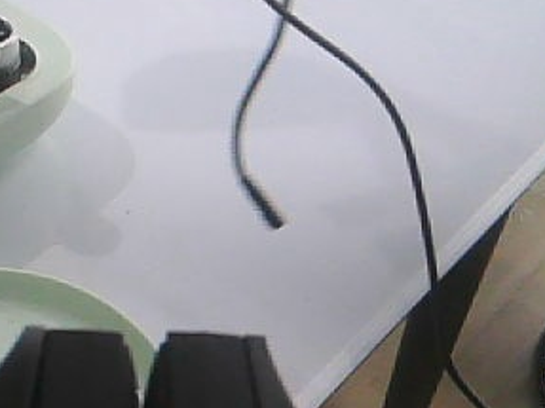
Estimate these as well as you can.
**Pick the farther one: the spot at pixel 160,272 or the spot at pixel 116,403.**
The spot at pixel 160,272 is further away.

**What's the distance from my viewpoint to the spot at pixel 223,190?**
Close to 21.3 inches.

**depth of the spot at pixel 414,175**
About 22.7 inches from the camera.

